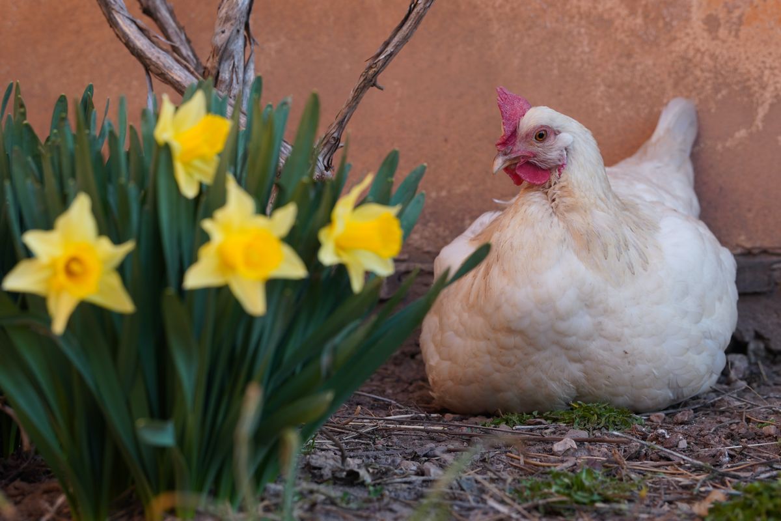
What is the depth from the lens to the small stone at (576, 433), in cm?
260.7
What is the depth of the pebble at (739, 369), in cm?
363.5
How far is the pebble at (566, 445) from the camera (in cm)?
247.5
